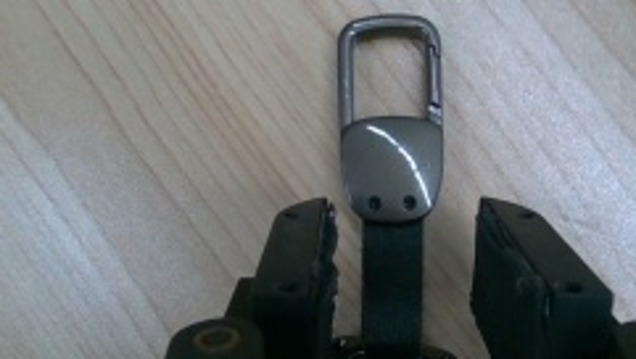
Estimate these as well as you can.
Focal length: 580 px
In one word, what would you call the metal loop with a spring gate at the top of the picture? Carabiner
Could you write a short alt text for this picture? A dark metal clip on a black strap lies on a wood-grain surface between two black gripper fingers.
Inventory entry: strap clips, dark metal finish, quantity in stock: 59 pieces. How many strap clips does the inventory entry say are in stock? The entry lists 59 pieces in stock.
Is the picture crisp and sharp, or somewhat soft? The picture is somewhat soft and grainy rather than crisp.
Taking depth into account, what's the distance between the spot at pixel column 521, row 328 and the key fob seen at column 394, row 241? 0.04 m.
